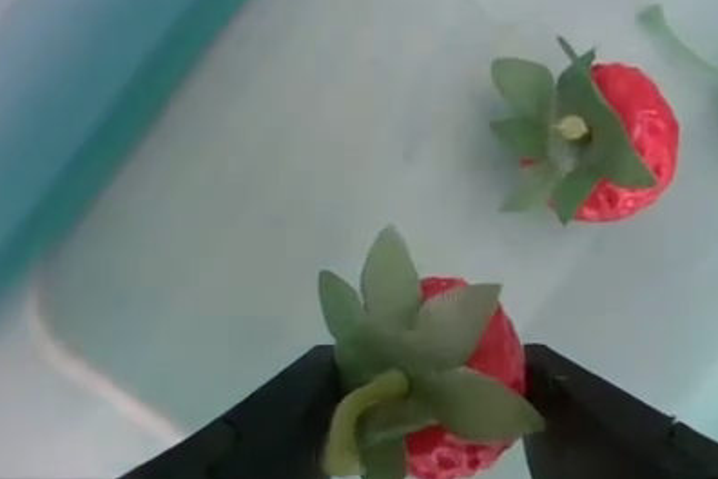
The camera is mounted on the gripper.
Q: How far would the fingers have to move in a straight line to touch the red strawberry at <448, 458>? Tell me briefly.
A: The distance separating the red strawberry at <448, 458> from the fingertips is 0.9 inches.
